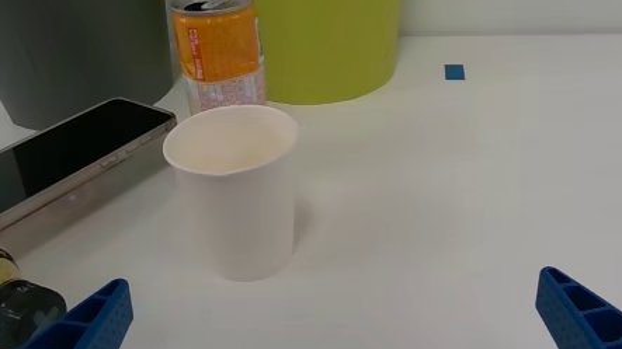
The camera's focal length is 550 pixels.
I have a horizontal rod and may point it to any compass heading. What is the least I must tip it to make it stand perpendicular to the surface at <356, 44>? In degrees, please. 5°
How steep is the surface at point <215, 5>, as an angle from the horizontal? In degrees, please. 2°
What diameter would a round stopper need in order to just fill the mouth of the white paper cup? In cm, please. 6.7 cm
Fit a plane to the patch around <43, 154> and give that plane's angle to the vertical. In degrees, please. 87°
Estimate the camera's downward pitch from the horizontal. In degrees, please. 34°
